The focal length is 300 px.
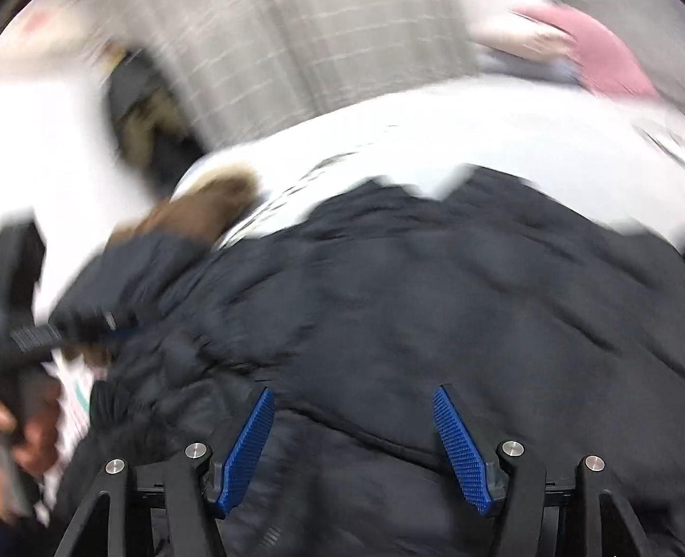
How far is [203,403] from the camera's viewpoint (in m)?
0.191

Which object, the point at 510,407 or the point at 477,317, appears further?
the point at 477,317

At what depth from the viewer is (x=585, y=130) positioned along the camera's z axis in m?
0.423

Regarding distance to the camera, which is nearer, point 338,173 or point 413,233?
point 413,233

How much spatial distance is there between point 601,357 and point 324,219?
26.0 cm

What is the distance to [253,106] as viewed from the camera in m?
1.724

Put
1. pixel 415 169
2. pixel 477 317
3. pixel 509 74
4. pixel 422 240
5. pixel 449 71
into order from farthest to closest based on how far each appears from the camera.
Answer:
pixel 449 71
pixel 509 74
pixel 415 169
pixel 422 240
pixel 477 317

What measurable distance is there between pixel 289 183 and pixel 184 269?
0.978ft

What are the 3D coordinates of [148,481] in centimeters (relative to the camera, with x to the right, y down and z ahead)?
(-5.7, 5.6, 5.8)

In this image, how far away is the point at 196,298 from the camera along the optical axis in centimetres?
27.5

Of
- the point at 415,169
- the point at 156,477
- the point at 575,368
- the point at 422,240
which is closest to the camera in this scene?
the point at 156,477

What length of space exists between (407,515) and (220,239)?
440 millimetres

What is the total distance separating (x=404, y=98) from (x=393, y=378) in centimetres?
104.8

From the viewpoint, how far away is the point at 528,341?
0.143m

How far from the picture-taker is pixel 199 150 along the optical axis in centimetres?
176.7

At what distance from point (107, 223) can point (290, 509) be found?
1.799 metres

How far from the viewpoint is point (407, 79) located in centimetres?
176.4

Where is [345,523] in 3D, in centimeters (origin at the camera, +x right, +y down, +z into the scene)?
(0.0, 12.5, 11.7)

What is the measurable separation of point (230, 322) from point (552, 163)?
48.1 cm

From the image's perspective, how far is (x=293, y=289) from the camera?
22.1 centimetres

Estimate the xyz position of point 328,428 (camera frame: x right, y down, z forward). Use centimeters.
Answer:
(-0.9, 8.4, 15.5)

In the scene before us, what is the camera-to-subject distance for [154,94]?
1282mm
